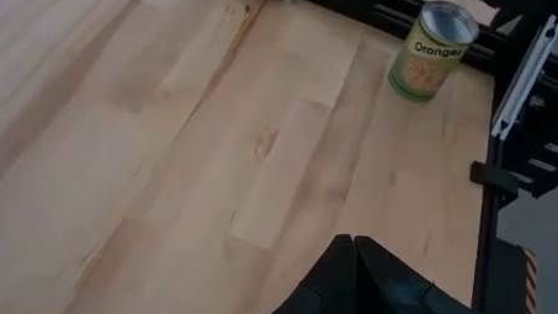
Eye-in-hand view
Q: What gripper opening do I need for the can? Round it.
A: To fit around the can, the fingers should spread 0.06 metres.
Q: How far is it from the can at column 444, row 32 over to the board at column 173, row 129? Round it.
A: Measured in 3D, the distance from the can at column 444, row 32 to the board at column 173, row 129 is 0.31 metres.
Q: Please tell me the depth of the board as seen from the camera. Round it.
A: From the lens, the board is about 0.41 metres away.
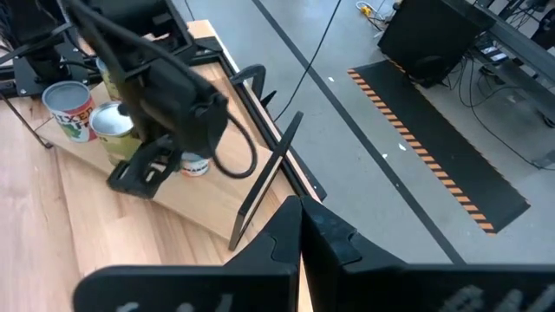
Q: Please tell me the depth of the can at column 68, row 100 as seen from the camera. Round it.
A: From the lens, the can at column 68, row 100 is about 0.45 metres away.
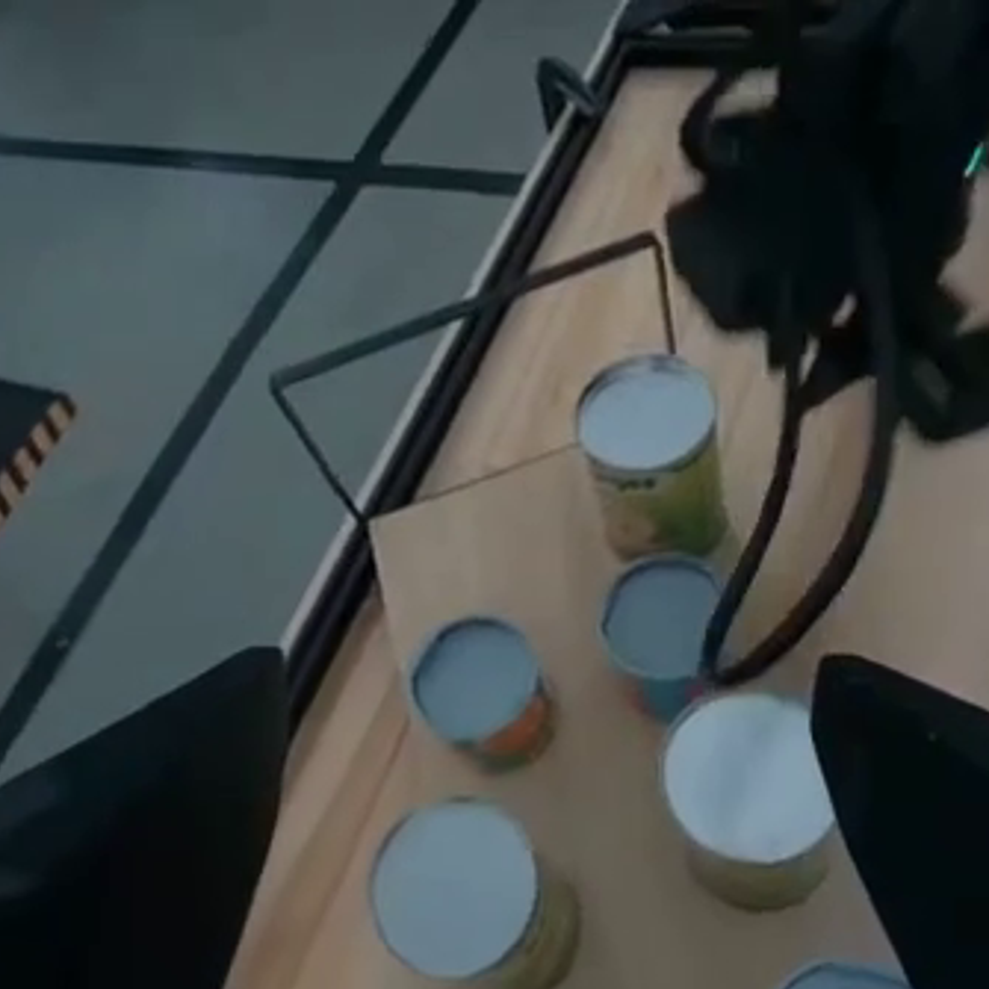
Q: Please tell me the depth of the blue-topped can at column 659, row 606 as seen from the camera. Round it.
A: From the lens, the blue-topped can at column 659, row 606 is about 0.45 metres away.
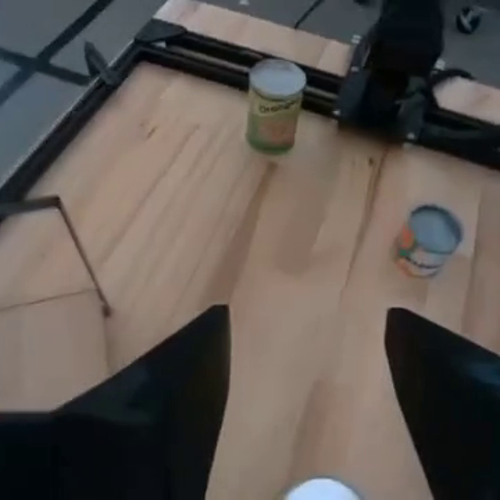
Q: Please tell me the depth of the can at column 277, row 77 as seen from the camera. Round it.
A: From the lens, the can at column 277, row 77 is about 0.54 metres away.
